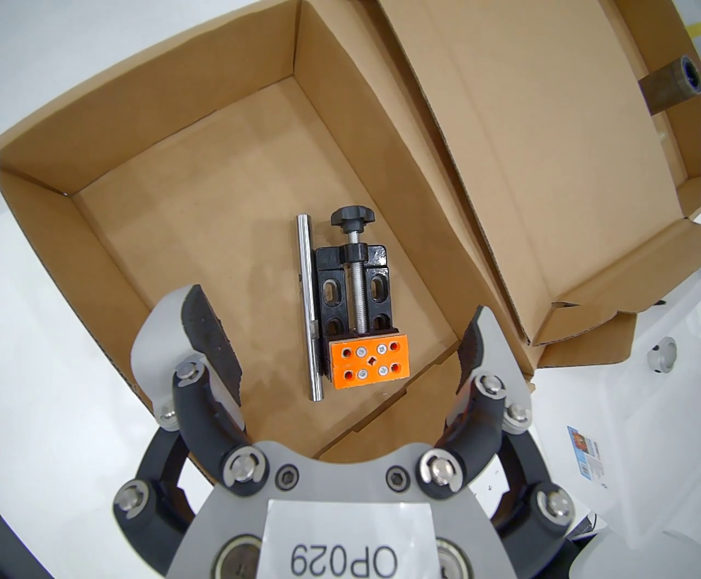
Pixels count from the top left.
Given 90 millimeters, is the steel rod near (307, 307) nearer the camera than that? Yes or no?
no
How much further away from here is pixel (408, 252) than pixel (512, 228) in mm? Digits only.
38
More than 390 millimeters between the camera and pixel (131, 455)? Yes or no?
no
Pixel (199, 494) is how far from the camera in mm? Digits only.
208
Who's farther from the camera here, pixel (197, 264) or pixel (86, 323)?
pixel (197, 264)
